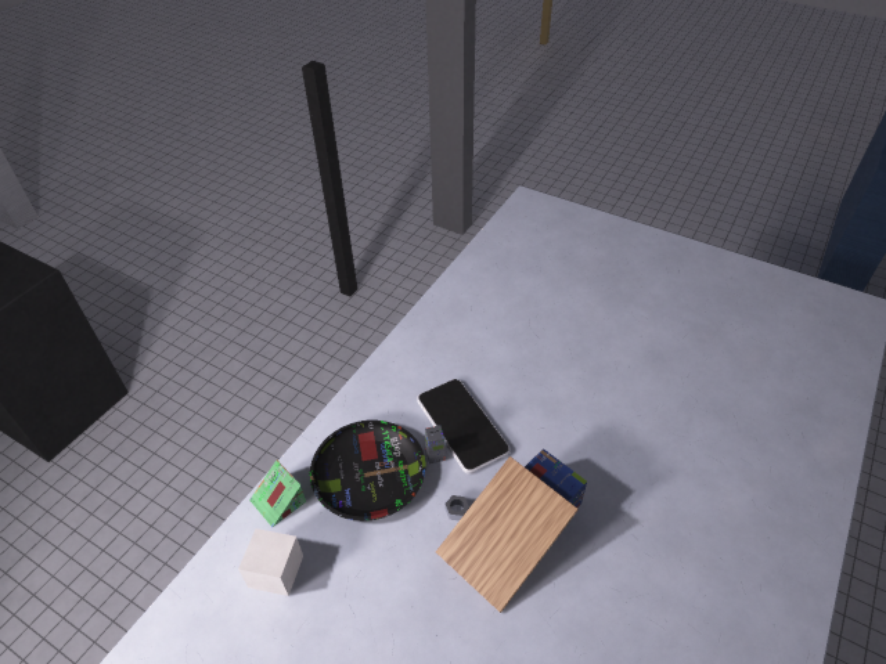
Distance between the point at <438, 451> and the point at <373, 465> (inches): 3.4 in
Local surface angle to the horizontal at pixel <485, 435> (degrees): 0°
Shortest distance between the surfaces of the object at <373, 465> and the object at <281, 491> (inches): 0.5 in
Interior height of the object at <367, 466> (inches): 0.7 in
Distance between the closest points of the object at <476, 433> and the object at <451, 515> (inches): 1.6 in
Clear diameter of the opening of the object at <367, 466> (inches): 5.4 in
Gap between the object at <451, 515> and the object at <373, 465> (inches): 1.4 in
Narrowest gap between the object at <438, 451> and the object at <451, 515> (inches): 2.3 in
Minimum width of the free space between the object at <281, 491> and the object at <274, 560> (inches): 1.0 in
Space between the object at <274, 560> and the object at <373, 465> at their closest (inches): 2.2 in
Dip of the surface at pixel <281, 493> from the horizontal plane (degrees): 38°
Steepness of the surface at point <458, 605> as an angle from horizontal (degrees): 0°
